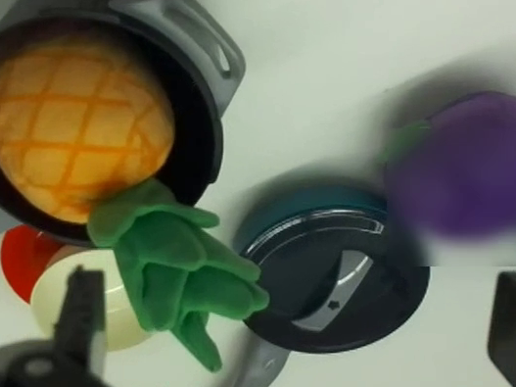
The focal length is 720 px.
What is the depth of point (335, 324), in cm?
42.5
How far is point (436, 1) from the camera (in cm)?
35.4
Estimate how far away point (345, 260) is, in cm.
39.5
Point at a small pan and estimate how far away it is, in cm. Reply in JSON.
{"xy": [331, 280], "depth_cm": 40.2}
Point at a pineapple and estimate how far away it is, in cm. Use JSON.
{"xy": [76, 126], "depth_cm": 28.4}
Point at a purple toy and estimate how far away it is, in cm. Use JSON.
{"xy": [476, 161], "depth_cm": 34.0}
